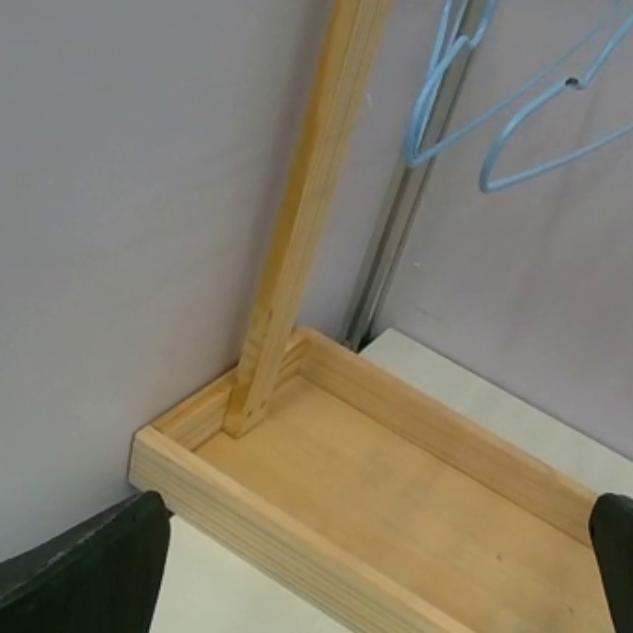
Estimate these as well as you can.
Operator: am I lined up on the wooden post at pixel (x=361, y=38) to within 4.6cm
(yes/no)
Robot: no
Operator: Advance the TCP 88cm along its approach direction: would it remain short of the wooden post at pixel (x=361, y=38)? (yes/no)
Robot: no
